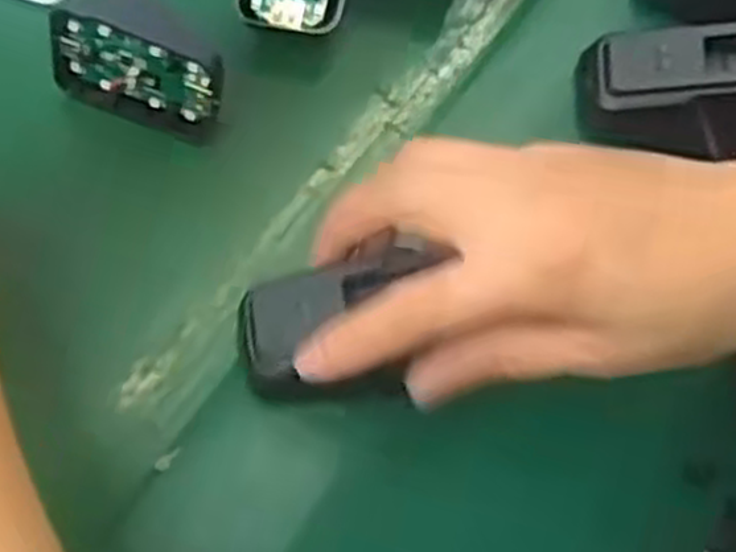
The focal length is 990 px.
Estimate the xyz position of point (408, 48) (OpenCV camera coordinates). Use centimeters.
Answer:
(1.6, -9.8, 43.4)

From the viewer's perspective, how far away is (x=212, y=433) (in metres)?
0.342

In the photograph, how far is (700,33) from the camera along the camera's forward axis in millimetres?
389

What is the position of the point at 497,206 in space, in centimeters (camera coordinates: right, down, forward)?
(3.6, -2.0, 29.3)

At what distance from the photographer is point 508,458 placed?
0.351 meters

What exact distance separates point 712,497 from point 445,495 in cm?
8.7

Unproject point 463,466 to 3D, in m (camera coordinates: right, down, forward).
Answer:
(0.031, 0.066, 0.348)

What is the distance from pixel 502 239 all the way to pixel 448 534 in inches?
4.34

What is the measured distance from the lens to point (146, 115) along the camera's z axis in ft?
1.280

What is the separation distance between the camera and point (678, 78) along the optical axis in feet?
1.254

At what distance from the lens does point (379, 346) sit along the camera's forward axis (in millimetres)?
302

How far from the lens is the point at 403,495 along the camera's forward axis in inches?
13.47

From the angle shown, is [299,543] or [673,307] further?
[299,543]

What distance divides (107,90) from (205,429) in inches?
5.71

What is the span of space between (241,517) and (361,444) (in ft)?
0.162

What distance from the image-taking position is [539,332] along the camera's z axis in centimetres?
30.1

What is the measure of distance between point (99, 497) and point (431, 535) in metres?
0.113

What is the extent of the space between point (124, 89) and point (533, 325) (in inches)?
7.54

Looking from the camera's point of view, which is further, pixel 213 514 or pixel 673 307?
pixel 213 514

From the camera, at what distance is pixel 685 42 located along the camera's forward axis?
388mm
